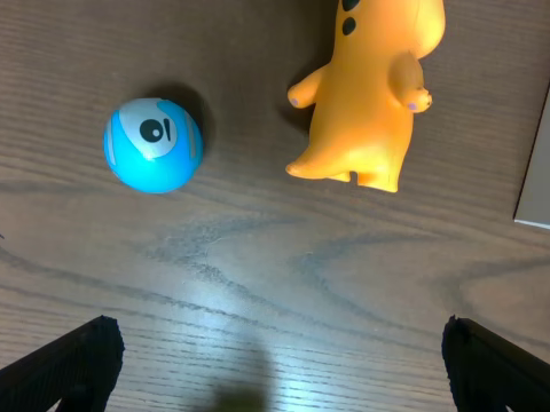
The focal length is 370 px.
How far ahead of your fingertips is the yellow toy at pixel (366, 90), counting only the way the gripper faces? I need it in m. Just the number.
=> 0.146
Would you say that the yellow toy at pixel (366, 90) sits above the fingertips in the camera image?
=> Yes.
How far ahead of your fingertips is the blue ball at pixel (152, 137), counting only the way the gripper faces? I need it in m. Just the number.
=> 0.132
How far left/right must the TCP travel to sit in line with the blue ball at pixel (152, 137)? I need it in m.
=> 0.070 to the left
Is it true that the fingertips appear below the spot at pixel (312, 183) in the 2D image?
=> Yes.
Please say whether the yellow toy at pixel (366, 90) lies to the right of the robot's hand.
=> Yes.
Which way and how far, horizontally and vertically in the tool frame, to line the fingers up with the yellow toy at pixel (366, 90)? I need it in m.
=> 0.049 to the right; 0.038 up
